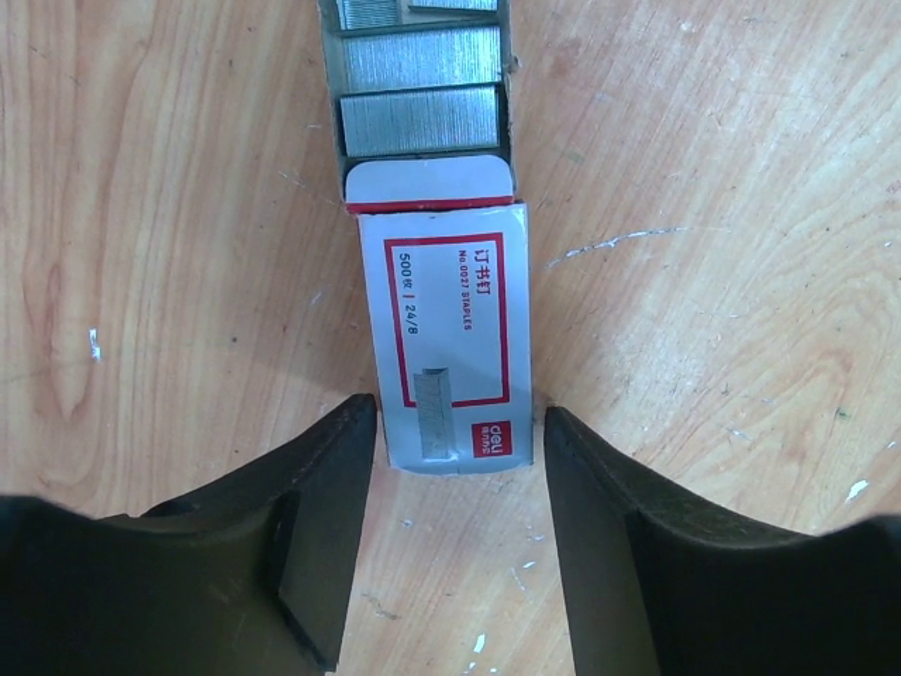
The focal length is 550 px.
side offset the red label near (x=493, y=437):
0.010 m to the right
